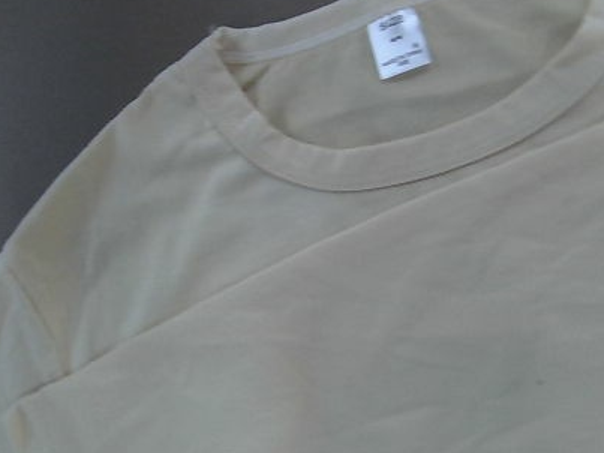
Q: Would a 40 millimeters slot accommodate the neck label widthwise? Yes or no?
A: yes
Q: What's the depth to the neck label (mm)? No need to be exact.
A: 286 millimeters
